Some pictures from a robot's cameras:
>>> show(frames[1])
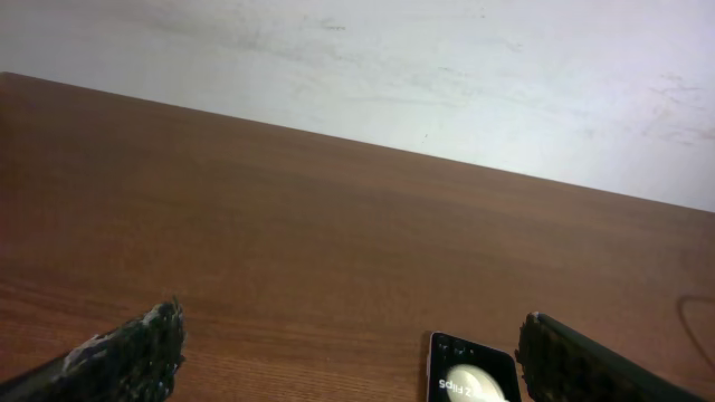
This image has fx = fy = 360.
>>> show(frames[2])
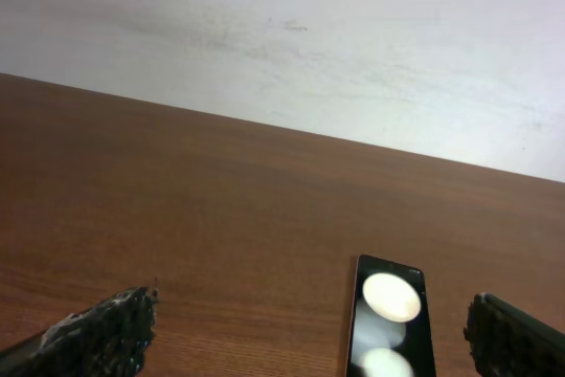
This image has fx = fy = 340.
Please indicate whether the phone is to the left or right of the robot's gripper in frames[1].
Right.
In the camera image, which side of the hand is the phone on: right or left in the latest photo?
Right.
